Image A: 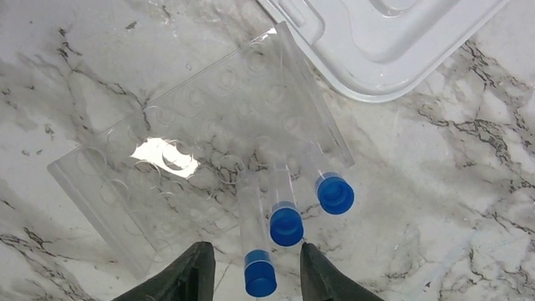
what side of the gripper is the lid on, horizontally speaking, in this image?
right
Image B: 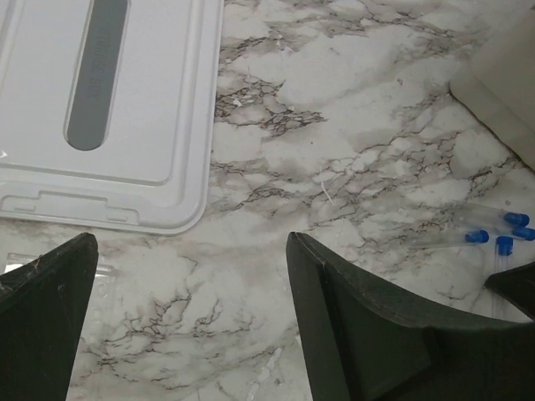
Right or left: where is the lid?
left
